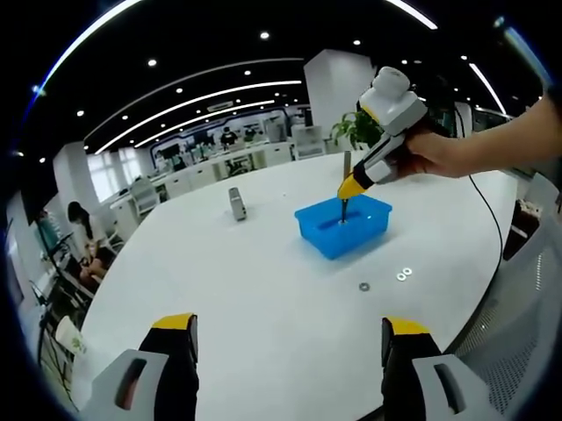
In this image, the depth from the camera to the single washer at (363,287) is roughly 25 cm.
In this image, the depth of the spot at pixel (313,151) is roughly 287 cm.
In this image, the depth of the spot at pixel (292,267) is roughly 31 cm.
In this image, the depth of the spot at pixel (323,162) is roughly 97 cm.
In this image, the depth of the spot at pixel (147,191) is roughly 205 cm.
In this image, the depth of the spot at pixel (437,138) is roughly 15 cm.
